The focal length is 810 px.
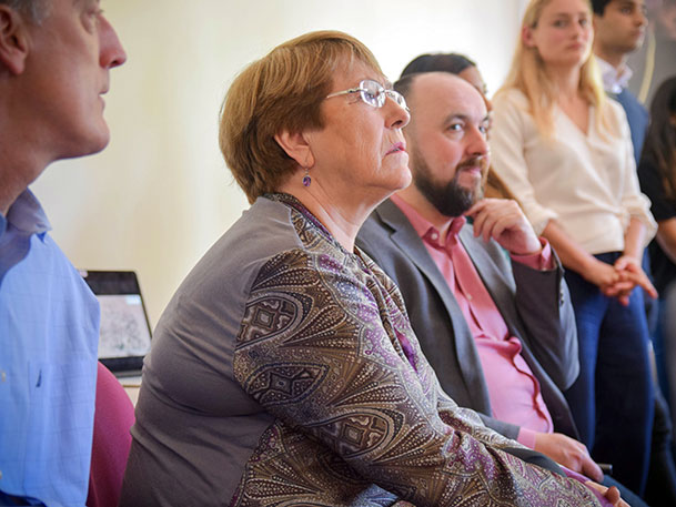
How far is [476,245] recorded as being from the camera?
7.08 feet

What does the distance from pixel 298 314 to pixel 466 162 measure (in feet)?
3.69

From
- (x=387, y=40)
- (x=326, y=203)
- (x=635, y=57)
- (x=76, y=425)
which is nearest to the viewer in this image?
(x=76, y=425)

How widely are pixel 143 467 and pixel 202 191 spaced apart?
1651 mm

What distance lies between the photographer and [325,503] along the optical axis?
1.07 m

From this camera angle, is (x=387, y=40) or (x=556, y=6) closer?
(x=556, y=6)

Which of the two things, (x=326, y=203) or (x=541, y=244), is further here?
(x=541, y=244)

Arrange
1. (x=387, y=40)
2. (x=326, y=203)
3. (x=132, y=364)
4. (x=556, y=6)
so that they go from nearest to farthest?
(x=326, y=203) < (x=132, y=364) < (x=556, y=6) < (x=387, y=40)

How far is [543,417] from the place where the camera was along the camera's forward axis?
1886 millimetres

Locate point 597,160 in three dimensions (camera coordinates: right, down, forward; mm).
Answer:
(855, -307, 2634)

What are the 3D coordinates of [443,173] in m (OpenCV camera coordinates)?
(0.27, -0.20, 2.05)

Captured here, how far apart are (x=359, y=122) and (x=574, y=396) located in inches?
48.4

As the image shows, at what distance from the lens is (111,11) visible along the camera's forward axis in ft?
7.75

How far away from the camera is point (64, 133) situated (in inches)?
36.9

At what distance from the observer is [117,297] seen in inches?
88.2

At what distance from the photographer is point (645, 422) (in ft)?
8.01

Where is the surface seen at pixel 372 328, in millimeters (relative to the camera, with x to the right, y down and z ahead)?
(47, 104, 1109)

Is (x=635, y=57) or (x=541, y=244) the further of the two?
(x=635, y=57)

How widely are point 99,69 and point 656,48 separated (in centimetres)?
459

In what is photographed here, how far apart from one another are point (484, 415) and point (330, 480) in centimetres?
64

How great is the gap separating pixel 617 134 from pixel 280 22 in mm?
1285

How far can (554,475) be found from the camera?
1.21m

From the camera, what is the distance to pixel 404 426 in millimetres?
1060
